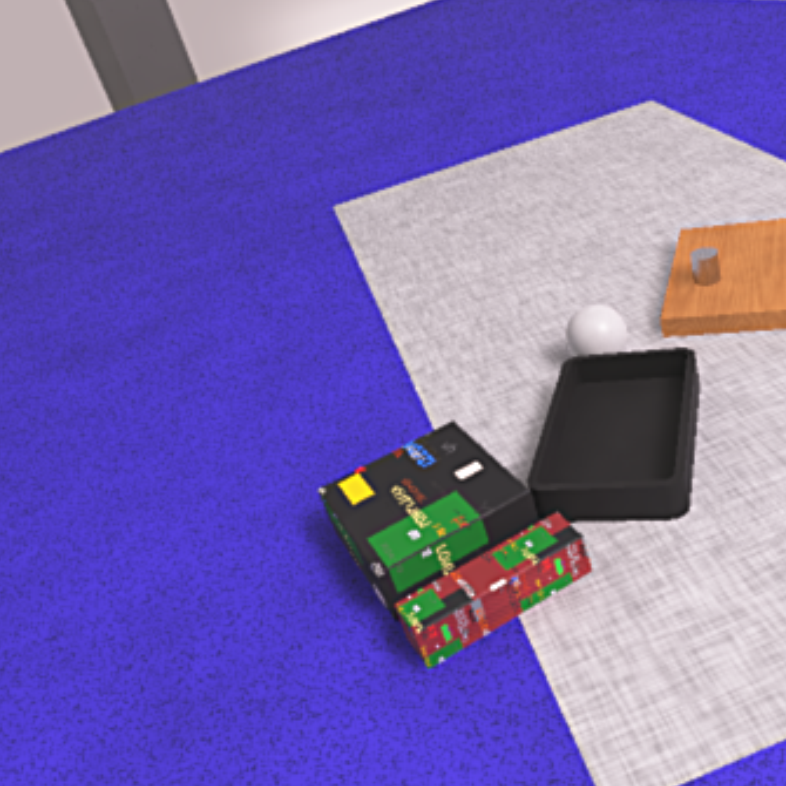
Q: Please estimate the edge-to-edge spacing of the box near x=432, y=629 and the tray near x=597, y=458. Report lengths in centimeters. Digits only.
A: 1.5
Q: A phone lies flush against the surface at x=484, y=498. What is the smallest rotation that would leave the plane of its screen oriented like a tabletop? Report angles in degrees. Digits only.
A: 1
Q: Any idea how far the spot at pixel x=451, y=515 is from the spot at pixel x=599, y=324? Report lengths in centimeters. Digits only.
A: 14.9
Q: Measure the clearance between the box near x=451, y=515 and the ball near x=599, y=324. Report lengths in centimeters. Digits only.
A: 8.5
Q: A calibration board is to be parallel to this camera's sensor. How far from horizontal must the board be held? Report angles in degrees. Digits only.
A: 60
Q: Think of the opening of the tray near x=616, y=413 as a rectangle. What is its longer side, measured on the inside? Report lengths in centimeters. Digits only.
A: 9.9
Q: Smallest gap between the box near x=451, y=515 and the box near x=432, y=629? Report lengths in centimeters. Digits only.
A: 1.1
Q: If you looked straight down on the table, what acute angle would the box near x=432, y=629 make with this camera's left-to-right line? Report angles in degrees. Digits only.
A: 24
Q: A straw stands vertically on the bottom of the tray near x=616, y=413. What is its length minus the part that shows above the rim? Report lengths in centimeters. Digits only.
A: 1.4
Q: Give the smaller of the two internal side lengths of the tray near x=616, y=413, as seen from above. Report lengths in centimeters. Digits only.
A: 5.9
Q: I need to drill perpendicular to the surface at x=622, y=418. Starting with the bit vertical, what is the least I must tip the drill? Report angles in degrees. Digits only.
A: 0
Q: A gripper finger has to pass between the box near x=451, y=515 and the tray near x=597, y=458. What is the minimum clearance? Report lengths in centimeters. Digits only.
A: 0.5
